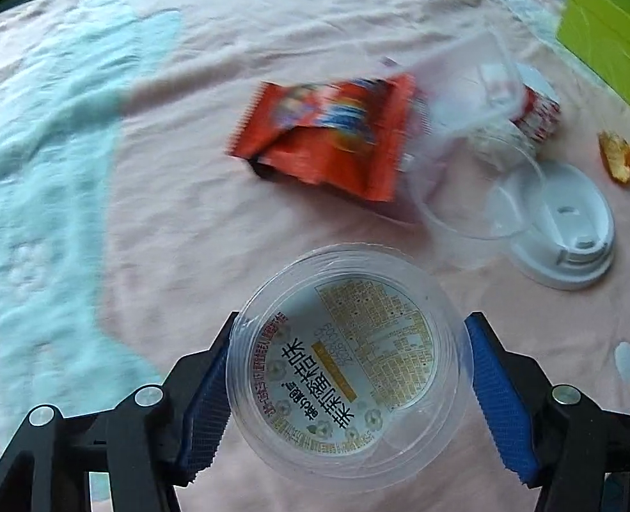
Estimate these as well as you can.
**Estimate how far the point at <391, 79> lies from the soft pink blanket at <34, 181> in the physical scene. In millimetres, please. Tell me briefly.**
Close to 241 mm.

**how far away is the point at <391, 79> from the camera in this shot
In millimetres, please. Tell me briefly.**
200 mm.

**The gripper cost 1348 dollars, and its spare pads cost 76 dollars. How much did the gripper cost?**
The gripper cost 1348 dollars.

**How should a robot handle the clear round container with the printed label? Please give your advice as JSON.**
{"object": "clear round plastic container with a printed label", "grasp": "hold it by opposite sides", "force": "gentle", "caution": "thin plastic may dent or crack if squeezed hard"}

**Nearer to camera: the point at <629, 294>, or the point at <105, 100>? Answer in a sentence.**
The point at <629, 294> is closer.

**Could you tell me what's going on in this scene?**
A gripper with two black jaws and blue pads is positioned around a clear round plastic container with a printed label. Beyond it, a crinkled wrapper, some clear plastic containers and a lid lie on a pale pink and turquoise cloth. The things lying around look like used food packaging.

**Distance of the soft pink blanket at <34, 181> from the lens, in millimetres? Tell me briefly.**
Approximately 215 mm.

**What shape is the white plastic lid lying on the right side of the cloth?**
The lid is round.

